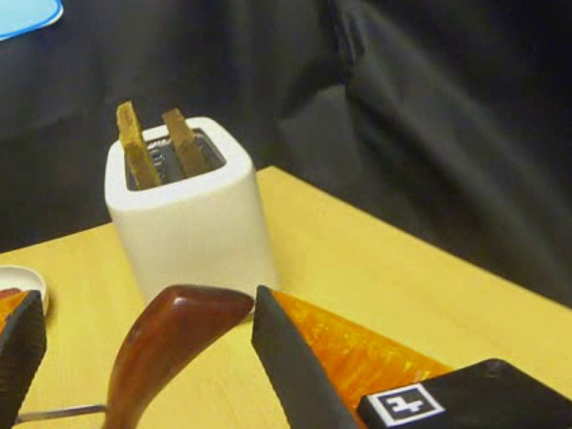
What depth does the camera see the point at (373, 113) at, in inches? That's 30.3 in.
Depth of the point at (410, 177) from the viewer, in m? 0.783 m, roughly.
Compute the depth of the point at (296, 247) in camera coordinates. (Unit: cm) 47.7 cm.
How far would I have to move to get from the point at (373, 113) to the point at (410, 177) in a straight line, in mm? Estimated: 149 mm.
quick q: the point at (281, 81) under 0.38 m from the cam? No
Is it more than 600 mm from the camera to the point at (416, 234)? Yes
